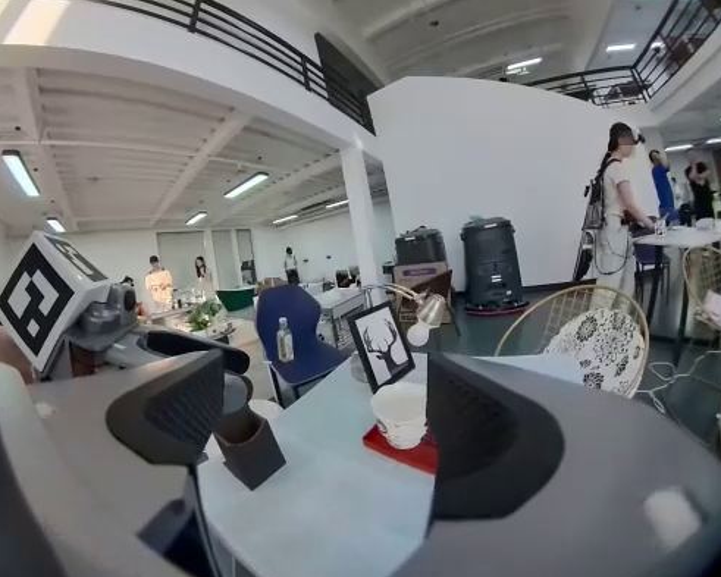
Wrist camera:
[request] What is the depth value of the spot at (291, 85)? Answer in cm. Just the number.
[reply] 163
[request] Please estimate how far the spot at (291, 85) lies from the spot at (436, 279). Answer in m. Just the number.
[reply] 2.42
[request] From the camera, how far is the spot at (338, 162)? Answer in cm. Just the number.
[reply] 325
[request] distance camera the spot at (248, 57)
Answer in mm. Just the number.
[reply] 1167
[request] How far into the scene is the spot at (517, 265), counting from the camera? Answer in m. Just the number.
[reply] 2.26
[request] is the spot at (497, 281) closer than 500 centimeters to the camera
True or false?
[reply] True
